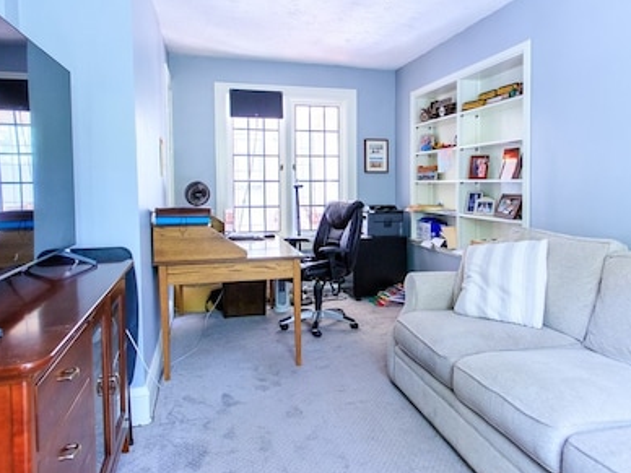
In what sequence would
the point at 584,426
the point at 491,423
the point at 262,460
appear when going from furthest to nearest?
1. the point at 262,460
2. the point at 491,423
3. the point at 584,426

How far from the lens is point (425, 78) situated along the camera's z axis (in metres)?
4.45

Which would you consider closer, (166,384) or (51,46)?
(51,46)

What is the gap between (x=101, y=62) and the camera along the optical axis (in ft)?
7.46

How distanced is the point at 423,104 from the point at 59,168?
3.67 m

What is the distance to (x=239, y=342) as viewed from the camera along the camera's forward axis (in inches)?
139

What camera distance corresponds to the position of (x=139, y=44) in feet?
8.31

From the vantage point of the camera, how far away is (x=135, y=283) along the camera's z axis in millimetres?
2389

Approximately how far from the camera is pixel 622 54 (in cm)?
220

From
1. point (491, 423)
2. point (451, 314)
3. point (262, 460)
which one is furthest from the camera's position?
point (451, 314)

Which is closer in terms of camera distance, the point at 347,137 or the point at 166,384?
the point at 166,384

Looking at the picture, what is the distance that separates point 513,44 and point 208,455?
3.08 m

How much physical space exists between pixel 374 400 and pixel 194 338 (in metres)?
1.66

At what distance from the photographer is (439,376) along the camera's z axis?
204 cm

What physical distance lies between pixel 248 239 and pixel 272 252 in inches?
47.8

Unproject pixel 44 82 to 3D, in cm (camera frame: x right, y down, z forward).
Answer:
(-96, -56, 177)

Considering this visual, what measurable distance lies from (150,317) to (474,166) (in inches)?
107

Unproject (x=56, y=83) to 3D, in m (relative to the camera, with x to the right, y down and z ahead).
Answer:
(-0.99, -0.60, 1.90)

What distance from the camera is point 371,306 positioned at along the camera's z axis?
446 cm

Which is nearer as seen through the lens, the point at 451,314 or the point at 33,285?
the point at 33,285

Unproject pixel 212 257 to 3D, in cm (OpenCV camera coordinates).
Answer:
(-59, 12, 284)

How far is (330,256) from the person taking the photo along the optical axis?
3.66 m

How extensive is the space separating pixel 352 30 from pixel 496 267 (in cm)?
244
